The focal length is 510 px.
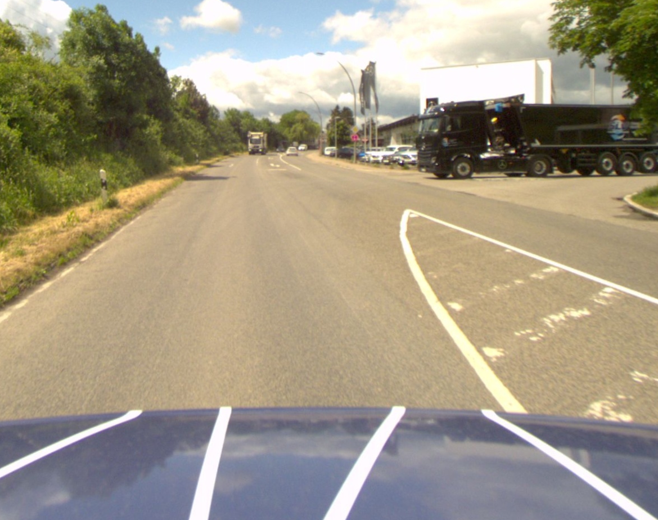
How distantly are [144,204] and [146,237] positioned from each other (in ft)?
13.8

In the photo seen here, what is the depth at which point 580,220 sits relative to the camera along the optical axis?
42.8 ft

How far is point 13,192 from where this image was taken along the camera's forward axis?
10.4 m

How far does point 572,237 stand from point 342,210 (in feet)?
15.8

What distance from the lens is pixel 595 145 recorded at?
91.0ft

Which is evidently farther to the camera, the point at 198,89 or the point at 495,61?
the point at 198,89

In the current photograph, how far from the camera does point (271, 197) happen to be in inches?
629

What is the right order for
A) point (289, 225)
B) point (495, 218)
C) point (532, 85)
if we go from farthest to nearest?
1. point (532, 85)
2. point (495, 218)
3. point (289, 225)

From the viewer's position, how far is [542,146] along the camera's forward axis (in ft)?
86.5

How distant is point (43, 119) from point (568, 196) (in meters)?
17.7

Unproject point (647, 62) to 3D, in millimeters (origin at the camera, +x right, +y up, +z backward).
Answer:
(8040, 5227, -14440)

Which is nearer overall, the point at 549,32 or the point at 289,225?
the point at 289,225

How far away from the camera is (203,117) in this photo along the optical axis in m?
65.4

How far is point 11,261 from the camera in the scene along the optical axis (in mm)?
6842

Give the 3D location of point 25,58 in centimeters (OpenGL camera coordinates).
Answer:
(-1173, 755, -1690)

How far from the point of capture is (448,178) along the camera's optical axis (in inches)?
1049

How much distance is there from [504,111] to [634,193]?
25.1 feet

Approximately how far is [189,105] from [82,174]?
44.4 meters

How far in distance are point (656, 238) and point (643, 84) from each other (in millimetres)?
7427

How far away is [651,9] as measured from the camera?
39.5ft

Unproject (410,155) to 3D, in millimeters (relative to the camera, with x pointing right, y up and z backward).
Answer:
(5160, 7107, -35576)

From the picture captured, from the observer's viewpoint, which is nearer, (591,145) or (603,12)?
(603,12)

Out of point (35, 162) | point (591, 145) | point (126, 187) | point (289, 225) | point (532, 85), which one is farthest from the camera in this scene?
point (532, 85)
